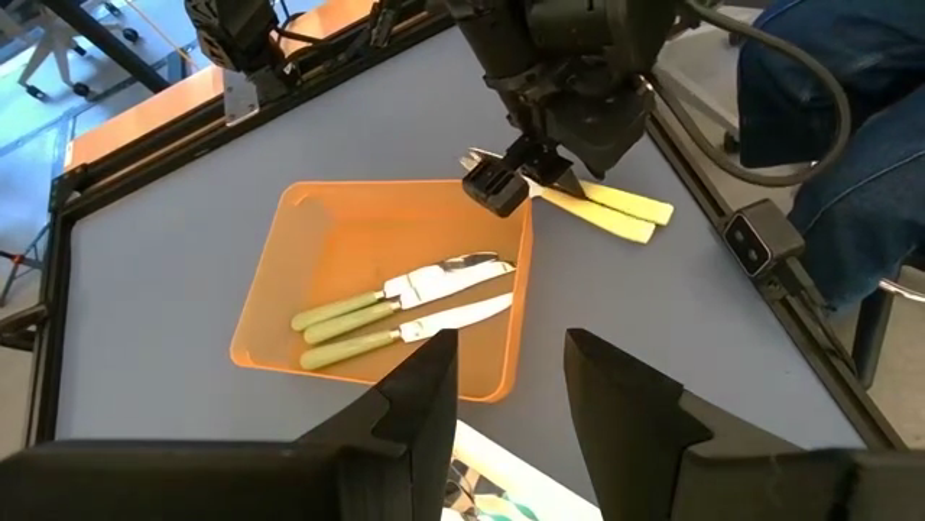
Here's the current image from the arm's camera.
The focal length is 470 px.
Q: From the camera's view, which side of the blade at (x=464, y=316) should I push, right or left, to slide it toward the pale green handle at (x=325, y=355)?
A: right
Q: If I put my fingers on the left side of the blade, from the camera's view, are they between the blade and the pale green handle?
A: yes
